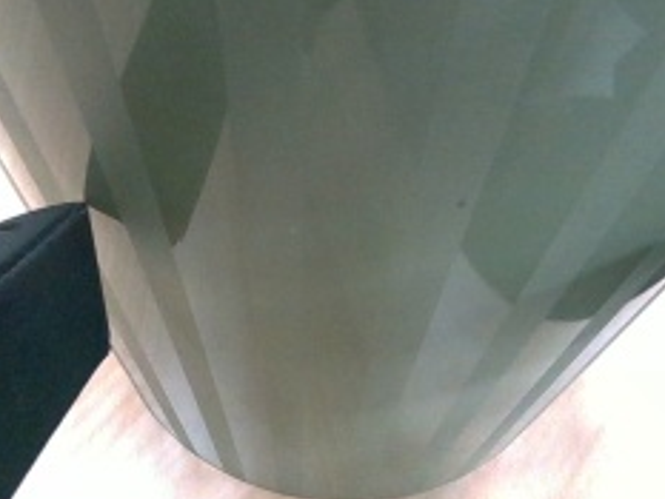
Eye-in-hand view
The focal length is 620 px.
Estimate how far from the lens the surface at (469, 466) is. No need to be exact.

~18 cm

In terms of distance from the camera, by what margin does the surface at (312, 460) exceed the surface at (238, 355)? No need to be exact.

~5 cm

How far into the scene is the surface at (635, 477), counting from the camera? No need to be exact.

~19 cm

How far is the surface at (295, 175) from me, looking through this camera? No need to be exact.

~8 cm

Tell me if the surface at (452, 201) is beyond 3.3 cm from the camera. (yes/no)

Yes

